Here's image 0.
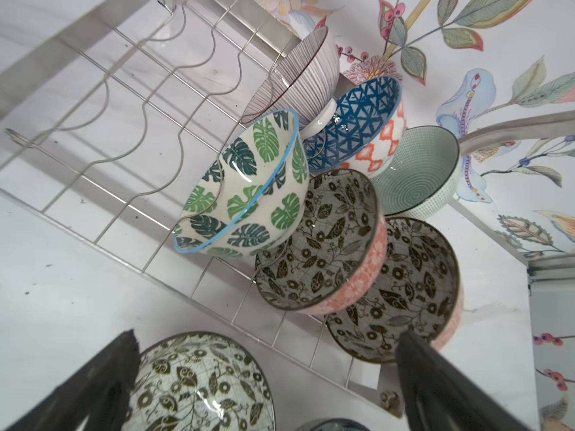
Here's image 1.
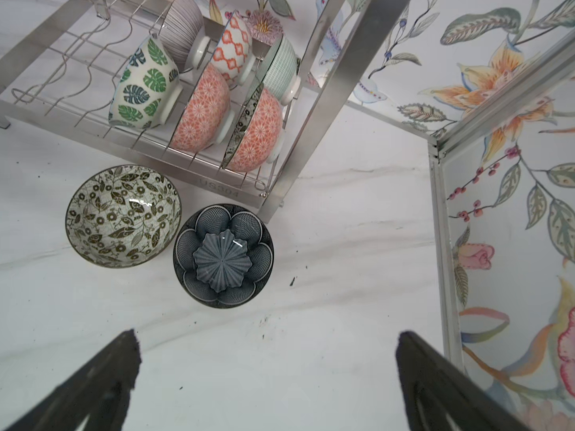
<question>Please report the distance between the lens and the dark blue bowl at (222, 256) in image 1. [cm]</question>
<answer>about 34.4 cm</answer>
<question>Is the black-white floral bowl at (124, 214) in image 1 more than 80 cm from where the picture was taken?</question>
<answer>no</answer>
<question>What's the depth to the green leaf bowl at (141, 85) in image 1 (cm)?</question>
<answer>about 27.5 cm</answer>
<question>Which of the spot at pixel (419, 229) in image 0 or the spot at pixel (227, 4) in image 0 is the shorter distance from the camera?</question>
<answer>the spot at pixel (419, 229) in image 0</answer>
